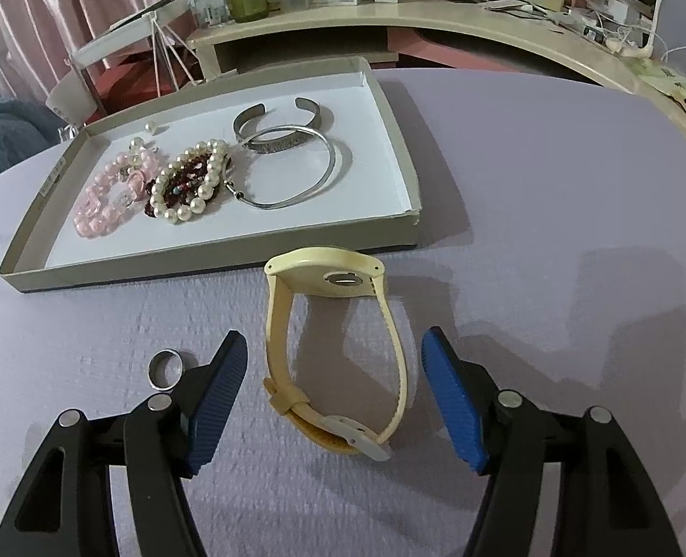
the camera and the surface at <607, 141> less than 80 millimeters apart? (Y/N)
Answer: N.
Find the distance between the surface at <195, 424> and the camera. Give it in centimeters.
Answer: 7.1 centimeters from the camera.
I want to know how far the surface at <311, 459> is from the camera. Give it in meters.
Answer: That's 0.117 meters.
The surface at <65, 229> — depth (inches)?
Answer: It's about 7.9 inches away.
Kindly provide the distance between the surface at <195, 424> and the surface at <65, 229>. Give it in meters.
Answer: They're about 0.241 meters apart.
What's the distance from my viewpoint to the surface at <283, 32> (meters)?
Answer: Roughly 0.552 meters.
